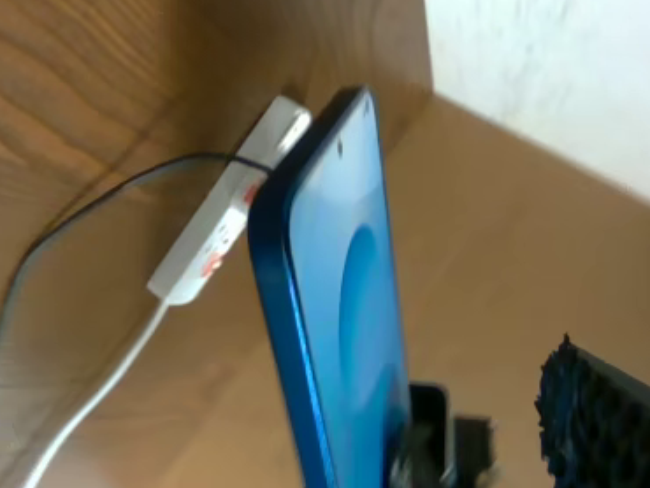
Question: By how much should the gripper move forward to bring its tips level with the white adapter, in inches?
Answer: ~13.2 in

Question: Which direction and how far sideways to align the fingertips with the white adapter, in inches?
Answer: 2.6 in left

